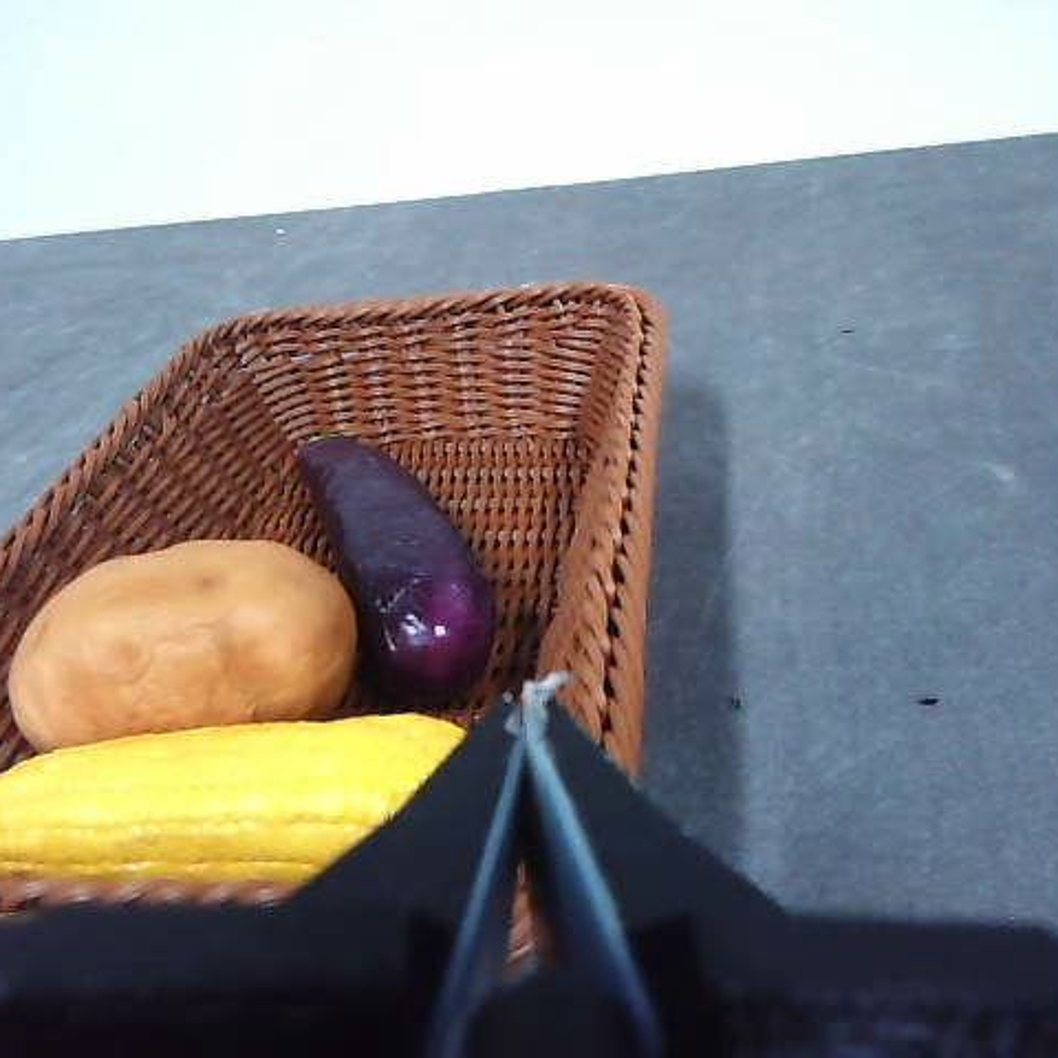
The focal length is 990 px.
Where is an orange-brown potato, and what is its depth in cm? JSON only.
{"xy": [181, 640], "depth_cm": 24.5}
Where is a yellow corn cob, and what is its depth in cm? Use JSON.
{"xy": [203, 799], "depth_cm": 21.9}
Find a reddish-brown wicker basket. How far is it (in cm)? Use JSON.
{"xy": [618, 510], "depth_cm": 27.1}
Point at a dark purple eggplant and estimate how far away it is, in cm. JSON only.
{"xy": [400, 565], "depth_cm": 27.9}
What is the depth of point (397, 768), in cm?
21.8
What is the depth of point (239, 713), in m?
0.247
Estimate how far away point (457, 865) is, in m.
0.085
